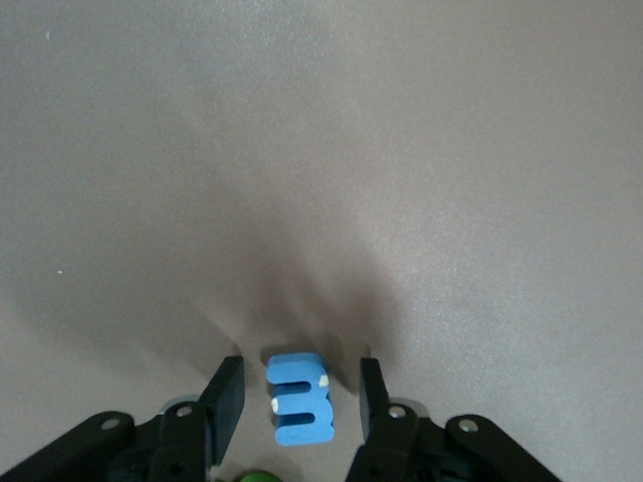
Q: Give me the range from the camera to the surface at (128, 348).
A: 15.3 cm.
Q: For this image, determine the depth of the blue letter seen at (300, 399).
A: 14.8 cm.
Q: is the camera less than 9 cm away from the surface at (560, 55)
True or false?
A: False.
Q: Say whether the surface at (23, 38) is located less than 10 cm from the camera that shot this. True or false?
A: False.
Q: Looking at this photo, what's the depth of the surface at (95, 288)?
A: 14.8 cm.
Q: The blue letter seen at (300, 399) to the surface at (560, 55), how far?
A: 15.4 cm.
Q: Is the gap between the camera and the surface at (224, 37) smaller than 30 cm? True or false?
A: True.
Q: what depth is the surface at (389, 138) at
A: 13.8 cm.
